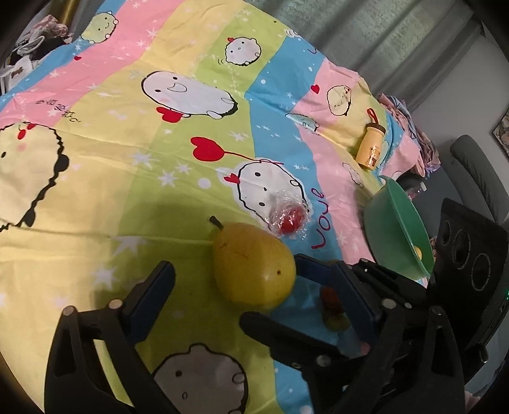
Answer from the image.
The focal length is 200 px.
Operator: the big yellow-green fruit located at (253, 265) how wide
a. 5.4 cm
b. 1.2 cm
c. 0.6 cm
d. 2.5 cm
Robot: a. 5.4 cm
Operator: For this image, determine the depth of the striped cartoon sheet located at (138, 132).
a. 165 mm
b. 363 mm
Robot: a. 165 mm
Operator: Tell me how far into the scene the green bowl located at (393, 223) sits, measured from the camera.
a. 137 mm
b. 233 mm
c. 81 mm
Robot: b. 233 mm
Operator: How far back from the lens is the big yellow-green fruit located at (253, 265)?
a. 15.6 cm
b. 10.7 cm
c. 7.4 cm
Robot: b. 10.7 cm
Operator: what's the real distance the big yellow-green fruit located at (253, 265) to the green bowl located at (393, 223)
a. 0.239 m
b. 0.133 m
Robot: a. 0.239 m
